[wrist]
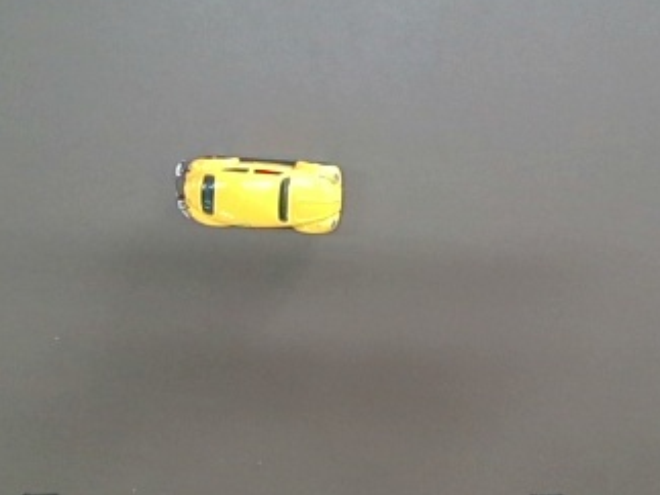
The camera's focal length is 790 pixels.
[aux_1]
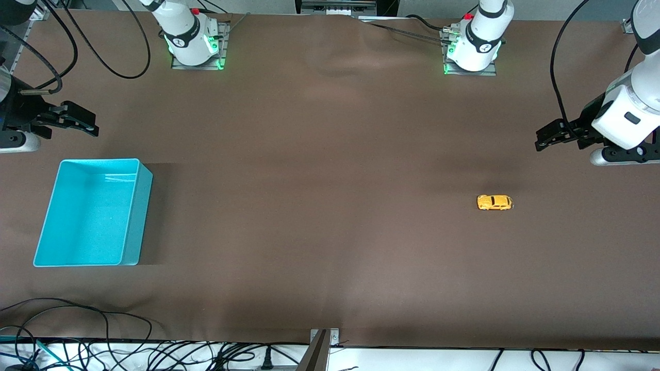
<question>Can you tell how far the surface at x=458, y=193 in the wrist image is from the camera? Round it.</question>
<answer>55 cm</answer>
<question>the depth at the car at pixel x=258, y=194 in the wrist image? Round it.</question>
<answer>52 cm</answer>
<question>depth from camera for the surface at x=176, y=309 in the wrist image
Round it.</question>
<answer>57 cm</answer>
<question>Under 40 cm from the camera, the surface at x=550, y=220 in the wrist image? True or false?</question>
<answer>false</answer>
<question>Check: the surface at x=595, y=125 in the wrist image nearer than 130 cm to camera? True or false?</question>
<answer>true</answer>
